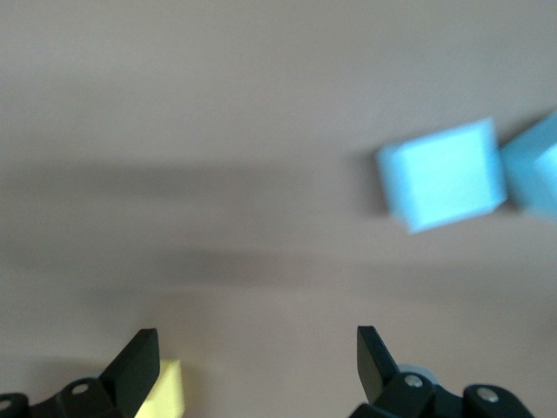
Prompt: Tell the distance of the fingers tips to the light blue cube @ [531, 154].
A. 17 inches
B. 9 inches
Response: B. 9 inches

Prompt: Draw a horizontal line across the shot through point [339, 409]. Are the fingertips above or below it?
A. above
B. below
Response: A. above

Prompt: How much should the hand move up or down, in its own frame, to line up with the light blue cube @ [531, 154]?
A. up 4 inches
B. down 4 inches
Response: A. up 4 inches

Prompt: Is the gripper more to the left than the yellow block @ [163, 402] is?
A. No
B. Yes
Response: A. No

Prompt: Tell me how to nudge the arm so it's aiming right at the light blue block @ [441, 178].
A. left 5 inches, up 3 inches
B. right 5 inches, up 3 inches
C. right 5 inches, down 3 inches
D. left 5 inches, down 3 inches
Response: B. right 5 inches, up 3 inches

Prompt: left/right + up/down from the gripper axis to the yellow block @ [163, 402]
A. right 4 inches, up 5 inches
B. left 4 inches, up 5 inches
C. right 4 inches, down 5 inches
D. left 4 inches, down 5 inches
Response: D. left 4 inches, down 5 inches

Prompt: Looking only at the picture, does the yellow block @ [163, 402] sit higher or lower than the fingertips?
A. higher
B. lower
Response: B. lower

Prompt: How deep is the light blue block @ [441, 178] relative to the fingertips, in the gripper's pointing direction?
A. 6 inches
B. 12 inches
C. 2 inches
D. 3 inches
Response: D. 3 inches

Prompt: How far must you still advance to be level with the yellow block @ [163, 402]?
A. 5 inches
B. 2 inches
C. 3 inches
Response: A. 5 inches

